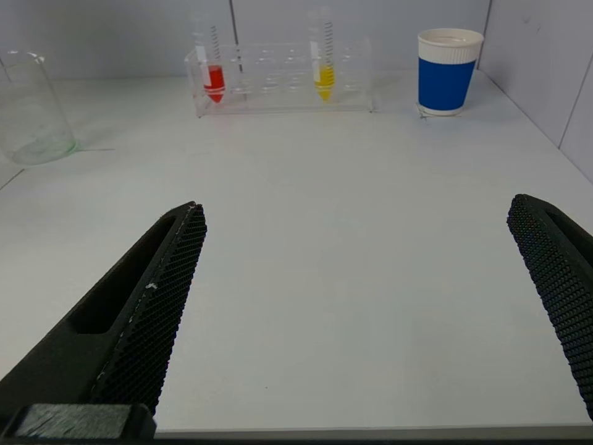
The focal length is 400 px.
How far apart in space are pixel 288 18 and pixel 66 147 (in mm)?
374

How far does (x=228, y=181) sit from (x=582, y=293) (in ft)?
1.18

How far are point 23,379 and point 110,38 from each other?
2.396 ft

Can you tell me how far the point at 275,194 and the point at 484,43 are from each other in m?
0.48

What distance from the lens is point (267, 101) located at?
1.821 ft

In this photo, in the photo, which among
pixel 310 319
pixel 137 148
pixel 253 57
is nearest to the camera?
pixel 310 319

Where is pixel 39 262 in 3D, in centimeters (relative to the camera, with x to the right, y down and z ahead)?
(-20.5, 3.3, 33.6)

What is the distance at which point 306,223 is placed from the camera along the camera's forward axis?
35.1 cm

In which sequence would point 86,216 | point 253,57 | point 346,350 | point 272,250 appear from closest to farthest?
1. point 346,350
2. point 272,250
3. point 86,216
4. point 253,57

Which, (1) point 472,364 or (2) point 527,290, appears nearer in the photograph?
(1) point 472,364

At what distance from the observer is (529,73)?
489 millimetres

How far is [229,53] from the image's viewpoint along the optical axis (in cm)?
67.2

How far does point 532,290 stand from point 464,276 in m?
0.05

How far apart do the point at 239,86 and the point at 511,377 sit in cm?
52.4

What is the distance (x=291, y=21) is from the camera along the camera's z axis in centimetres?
63.5

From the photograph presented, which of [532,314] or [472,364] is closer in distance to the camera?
[472,364]

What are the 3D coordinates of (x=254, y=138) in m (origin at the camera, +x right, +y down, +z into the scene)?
(-0.050, -0.100, 0.490)

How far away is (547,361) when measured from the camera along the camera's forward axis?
0.23m

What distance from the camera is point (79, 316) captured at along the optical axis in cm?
8.5

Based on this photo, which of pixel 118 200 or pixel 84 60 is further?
pixel 84 60

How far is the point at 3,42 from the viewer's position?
0.69 metres

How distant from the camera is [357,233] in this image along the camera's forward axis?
1.100ft

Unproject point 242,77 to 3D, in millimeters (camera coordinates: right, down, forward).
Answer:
(-84, -229, 646)
